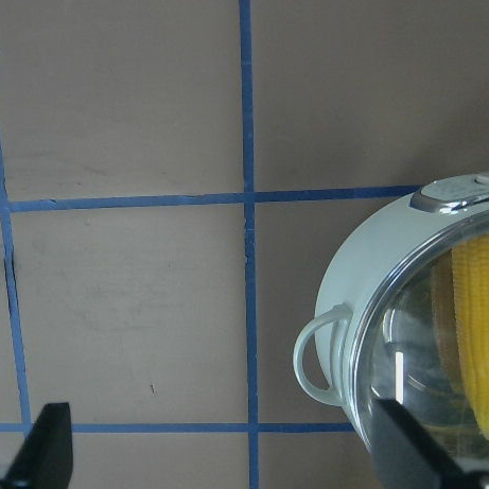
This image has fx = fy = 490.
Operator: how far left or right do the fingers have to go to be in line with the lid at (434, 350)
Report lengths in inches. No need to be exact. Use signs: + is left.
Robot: -8
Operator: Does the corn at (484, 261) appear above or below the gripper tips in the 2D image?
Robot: above
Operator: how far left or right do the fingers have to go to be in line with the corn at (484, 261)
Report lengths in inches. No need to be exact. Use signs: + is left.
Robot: -9
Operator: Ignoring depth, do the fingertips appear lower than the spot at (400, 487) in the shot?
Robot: no
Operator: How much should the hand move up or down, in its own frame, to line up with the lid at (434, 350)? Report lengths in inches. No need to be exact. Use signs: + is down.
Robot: 3
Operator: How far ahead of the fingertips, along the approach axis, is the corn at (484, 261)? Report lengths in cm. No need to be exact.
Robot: 21
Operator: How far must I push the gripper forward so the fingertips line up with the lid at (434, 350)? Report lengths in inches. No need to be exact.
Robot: 11
